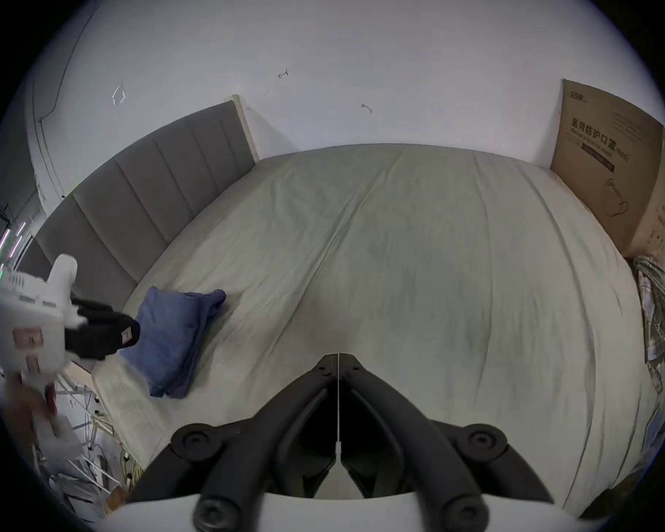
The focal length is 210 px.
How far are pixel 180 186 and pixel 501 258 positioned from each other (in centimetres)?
89.5

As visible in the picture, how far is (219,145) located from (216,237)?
511mm

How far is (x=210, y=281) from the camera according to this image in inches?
14.41

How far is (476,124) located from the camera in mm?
585

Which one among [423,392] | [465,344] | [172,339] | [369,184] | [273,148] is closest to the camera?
[423,392]

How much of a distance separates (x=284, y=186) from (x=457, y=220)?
495mm

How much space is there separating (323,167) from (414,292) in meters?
0.561

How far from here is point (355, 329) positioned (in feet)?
0.821

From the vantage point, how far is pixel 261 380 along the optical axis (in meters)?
0.223

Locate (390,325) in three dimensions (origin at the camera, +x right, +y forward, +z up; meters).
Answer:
(0.073, 0.245, -0.074)

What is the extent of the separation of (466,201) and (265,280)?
0.464 metres

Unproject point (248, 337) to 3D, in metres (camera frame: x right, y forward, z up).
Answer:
(-0.121, 0.268, -0.101)

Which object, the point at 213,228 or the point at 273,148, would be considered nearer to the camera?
the point at 213,228

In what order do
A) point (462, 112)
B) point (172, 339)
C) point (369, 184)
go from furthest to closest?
point (462, 112) > point (369, 184) > point (172, 339)

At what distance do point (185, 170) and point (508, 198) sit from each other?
1.001 m

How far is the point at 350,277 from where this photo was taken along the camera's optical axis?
1.017 ft

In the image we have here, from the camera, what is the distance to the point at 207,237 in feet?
1.618

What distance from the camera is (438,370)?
0.193 meters

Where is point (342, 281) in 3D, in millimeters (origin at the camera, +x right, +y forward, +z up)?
(15, 307, -23)

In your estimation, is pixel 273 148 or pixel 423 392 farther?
pixel 273 148

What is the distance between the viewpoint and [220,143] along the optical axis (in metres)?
0.691

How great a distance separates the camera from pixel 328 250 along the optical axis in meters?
0.359

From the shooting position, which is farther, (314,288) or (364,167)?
(364,167)
